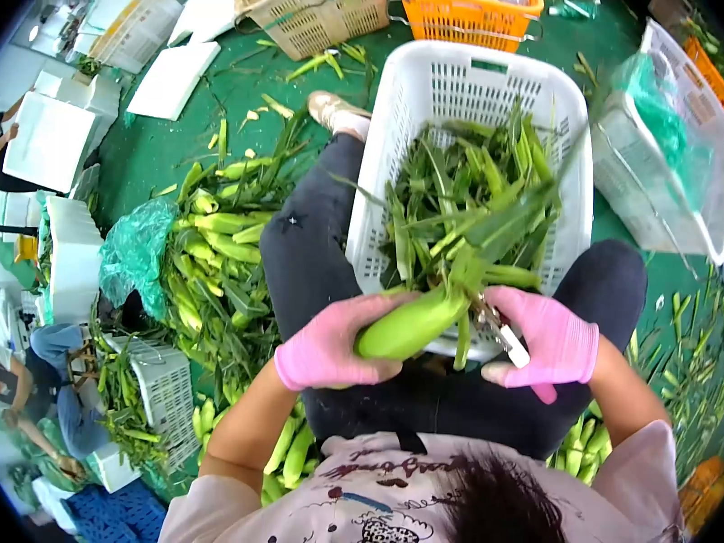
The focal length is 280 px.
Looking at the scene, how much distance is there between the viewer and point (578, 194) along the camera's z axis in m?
0.383

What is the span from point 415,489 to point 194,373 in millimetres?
1076

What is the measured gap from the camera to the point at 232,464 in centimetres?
28.3

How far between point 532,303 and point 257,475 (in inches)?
16.22

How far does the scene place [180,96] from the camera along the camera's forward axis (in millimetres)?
915

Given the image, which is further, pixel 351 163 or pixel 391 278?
pixel 391 278

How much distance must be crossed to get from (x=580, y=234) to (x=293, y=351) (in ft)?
1.614

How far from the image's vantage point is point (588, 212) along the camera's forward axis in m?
0.363

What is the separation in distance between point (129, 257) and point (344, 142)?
895 mm

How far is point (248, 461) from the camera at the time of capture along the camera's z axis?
11.36 inches

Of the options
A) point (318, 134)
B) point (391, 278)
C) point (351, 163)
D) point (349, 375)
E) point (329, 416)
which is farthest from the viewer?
point (318, 134)

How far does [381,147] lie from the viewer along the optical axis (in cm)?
47.5

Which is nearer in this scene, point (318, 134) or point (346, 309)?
point (346, 309)

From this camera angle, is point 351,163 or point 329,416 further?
point 351,163

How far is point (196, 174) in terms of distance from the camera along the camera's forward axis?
841 mm

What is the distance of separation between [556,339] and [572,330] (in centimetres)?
2.1

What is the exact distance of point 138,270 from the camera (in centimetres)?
81.5

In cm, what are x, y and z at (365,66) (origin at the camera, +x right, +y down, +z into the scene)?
(1.0, -67.1, 72.8)

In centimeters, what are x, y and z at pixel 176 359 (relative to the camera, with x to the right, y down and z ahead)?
(-71.6, 34.2, 86.3)

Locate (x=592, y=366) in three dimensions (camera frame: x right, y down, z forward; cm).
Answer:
(20.8, 8.7, 17.6)

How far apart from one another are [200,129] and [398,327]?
1.167 m

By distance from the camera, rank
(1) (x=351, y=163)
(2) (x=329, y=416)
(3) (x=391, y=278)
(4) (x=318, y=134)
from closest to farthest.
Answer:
(2) (x=329, y=416)
(1) (x=351, y=163)
(3) (x=391, y=278)
(4) (x=318, y=134)

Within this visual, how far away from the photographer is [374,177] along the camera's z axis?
47.7cm
